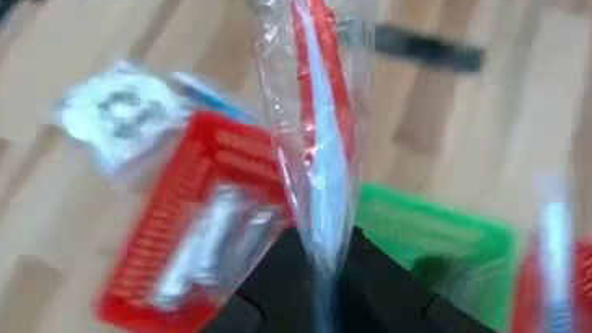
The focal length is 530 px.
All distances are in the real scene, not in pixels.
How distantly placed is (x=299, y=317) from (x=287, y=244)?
1.07 inches

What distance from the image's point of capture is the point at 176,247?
37.3cm

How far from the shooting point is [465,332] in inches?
2.54

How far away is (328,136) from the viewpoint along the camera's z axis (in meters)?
0.103

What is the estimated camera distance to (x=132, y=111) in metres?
0.403

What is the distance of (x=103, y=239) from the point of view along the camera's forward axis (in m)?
0.385

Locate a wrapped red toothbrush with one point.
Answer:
(310,43)

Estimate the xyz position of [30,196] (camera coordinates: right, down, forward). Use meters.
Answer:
(-0.205, 0.023, 0.397)

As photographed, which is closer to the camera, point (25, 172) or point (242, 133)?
point (242, 133)

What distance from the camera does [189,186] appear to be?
38.1cm

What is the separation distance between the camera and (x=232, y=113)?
427 millimetres

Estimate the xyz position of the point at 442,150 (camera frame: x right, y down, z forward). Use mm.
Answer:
(115, -12, 420)

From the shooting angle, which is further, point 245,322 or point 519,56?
point 519,56

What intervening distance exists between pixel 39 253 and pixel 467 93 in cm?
35.7

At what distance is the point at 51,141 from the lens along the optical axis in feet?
1.369

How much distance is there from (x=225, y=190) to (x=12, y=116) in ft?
0.638

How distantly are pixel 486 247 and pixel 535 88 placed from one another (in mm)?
168
